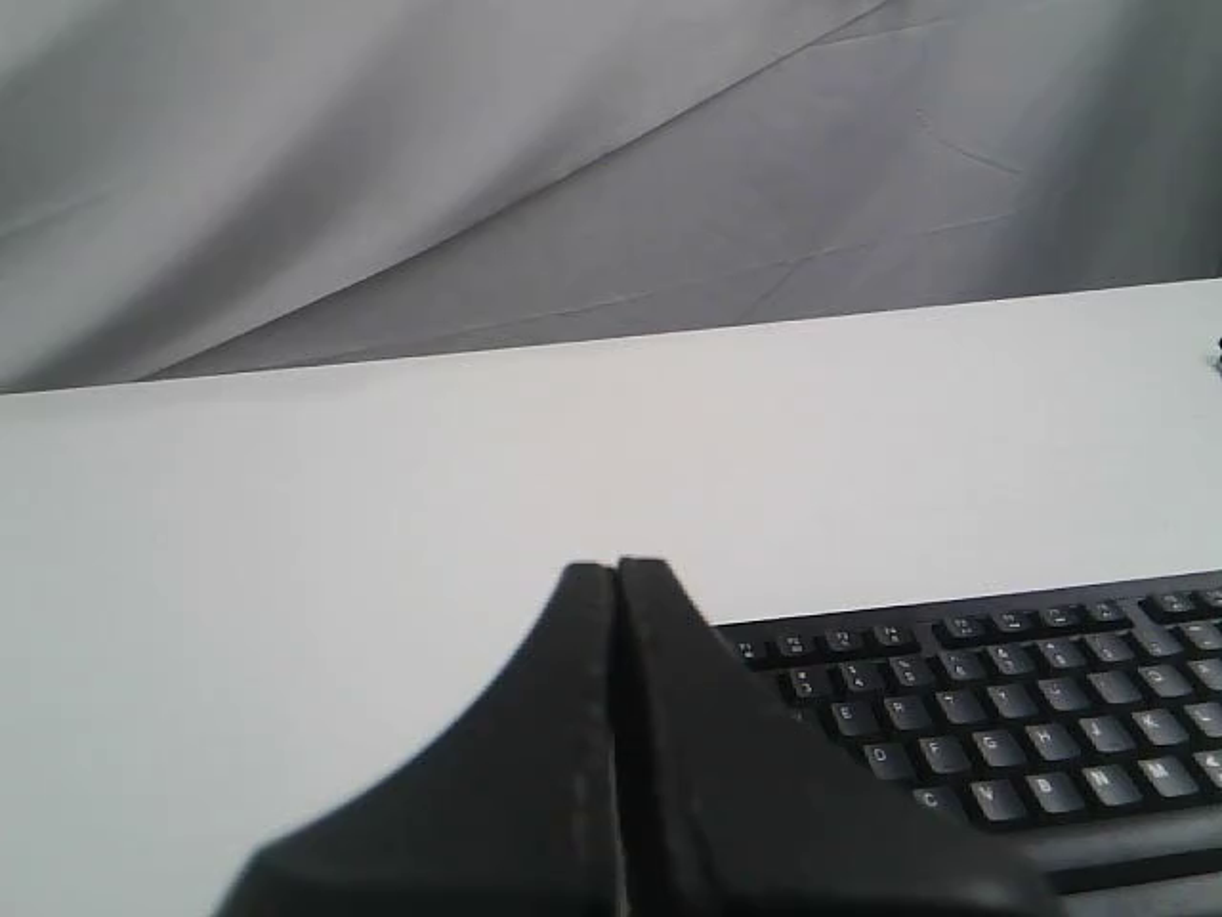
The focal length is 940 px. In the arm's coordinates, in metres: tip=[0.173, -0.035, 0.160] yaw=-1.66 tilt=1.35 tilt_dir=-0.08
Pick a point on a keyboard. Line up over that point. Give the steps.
Keyboard: pixel (1033, 715)
Where the gripper would land: below the image
Error right in the image ≈ 0.141 m
Error up in the image ≈ 0.136 m
Image right, in the arm's axes = (cos(yaw), sin(yaw)) = (cos(-1.66), sin(-1.66)) = (-0.089, -0.996)
Image up, in the arm's axes = (-sin(yaw), cos(yaw)) = (0.996, -0.089)
Move = error right × image right + error up × image up = 0.141 × (-0.089, -0.996) + 0.136 × (0.996, -0.089) = (0.123, -0.153) m
Target = tip + move = (0.173, -0.035) + (0.123, -0.153) = (0.296, -0.188) m
Distance to move = √(0.123² + (-0.153)²) = 0.196 m
Lined up already (within 0.02 m)? 0.196 ≥ 0.02, so no
